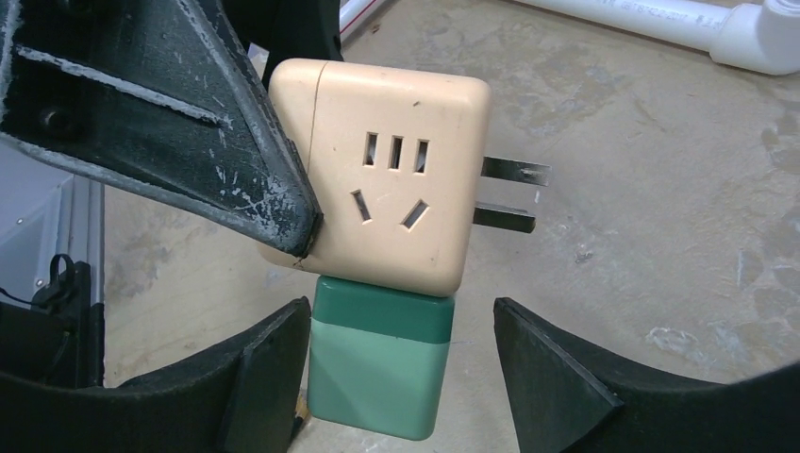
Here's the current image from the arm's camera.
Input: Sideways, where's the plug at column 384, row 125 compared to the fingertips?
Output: Estimate: 0.4 centimeters left.
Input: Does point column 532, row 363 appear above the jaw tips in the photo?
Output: No.
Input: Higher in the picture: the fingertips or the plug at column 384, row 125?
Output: The plug at column 384, row 125 is higher in the picture.
